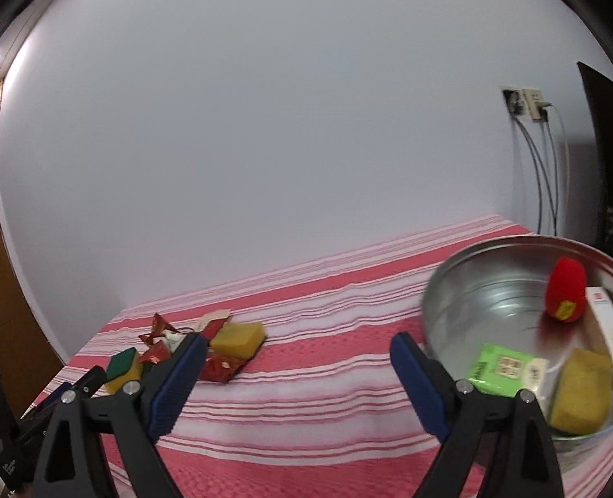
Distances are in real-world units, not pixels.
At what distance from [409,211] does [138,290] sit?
2.584ft

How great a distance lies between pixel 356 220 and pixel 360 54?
1.225ft

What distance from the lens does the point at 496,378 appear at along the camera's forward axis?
12.4 centimetres

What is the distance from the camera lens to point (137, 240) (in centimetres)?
59.0

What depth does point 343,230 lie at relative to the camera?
1.769ft

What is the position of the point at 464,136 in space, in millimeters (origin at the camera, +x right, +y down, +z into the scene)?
(354, -258, 442)

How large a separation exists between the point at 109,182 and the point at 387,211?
736mm

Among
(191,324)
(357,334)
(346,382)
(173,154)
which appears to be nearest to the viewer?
(346,382)

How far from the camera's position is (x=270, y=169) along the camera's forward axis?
1.659ft

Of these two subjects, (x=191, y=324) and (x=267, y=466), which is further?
(x=191, y=324)

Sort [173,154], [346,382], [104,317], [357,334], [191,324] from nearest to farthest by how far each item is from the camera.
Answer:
[346,382], [357,334], [191,324], [173,154], [104,317]

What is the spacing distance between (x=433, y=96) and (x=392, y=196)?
25.5 centimetres

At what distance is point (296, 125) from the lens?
0.47m

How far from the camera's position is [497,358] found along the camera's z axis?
0.14m

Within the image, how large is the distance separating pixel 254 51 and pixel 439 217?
0.55 metres

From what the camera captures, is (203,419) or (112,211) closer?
(203,419)

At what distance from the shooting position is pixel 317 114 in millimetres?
461

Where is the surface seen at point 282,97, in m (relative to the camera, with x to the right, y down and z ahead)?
(-0.046, -0.314, 0.451)

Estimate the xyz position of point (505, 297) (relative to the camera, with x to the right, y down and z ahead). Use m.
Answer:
(0.232, 0.051, 0.222)

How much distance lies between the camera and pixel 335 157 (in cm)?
49.0

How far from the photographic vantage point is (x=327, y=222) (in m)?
0.54

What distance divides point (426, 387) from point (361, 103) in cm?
51.6

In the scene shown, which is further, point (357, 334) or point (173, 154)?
point (173, 154)
